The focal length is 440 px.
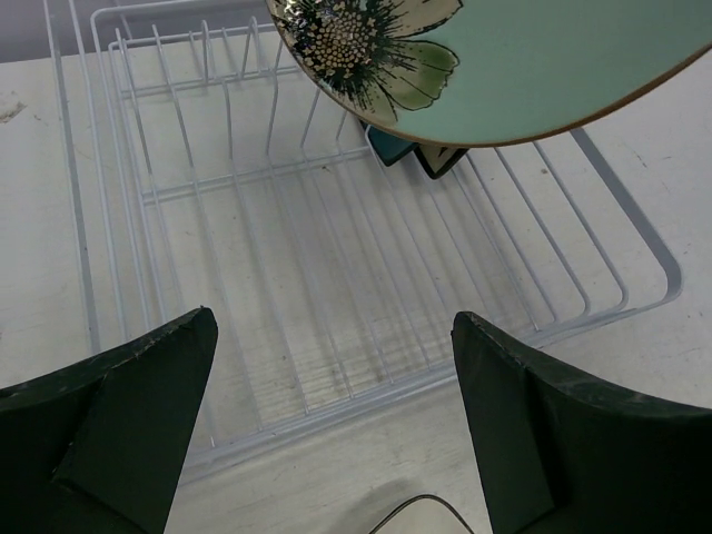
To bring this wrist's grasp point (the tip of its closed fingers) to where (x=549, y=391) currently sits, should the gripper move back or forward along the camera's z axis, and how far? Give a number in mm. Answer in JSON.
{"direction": "back", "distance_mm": 71}

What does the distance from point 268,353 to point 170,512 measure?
0.113 meters

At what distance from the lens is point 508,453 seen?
0.317 ft

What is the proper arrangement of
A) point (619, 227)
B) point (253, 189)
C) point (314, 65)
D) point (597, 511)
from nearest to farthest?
1. point (597, 511)
2. point (314, 65)
3. point (253, 189)
4. point (619, 227)

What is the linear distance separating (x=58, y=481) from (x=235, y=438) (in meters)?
0.227

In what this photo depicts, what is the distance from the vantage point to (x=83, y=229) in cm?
32.4

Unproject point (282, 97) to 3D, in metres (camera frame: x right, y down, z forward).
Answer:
(-0.060, -0.159, 0.398)

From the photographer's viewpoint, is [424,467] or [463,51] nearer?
[463,51]

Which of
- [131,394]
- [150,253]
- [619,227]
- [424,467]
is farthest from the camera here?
[619,227]

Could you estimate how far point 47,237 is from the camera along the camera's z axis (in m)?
0.318

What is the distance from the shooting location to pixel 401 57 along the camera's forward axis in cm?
18.7

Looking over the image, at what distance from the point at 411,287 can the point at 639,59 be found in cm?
22.0

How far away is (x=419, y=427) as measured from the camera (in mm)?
303

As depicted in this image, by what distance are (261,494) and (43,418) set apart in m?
0.237

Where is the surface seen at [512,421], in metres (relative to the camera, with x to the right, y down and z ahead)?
(0.036, 0.032, 0.094)

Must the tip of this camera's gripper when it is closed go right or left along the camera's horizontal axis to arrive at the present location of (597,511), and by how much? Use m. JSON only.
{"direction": "right", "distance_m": 0.044}

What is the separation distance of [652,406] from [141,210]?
1.125ft

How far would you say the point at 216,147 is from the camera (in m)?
0.368

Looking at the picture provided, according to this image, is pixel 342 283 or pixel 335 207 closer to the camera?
pixel 342 283

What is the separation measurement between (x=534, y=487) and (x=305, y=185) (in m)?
0.313

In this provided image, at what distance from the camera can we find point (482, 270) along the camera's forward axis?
1.176 ft

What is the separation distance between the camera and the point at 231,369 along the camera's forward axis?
300 mm

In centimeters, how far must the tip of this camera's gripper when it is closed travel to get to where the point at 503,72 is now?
11.6

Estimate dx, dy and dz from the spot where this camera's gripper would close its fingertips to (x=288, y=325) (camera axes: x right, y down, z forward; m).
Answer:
(-0.037, 0.023, 0.169)

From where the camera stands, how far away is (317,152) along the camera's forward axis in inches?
14.95

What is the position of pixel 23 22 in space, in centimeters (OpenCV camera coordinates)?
(-27.0, -20.7, 36.1)

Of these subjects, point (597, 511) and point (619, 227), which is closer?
point (597, 511)
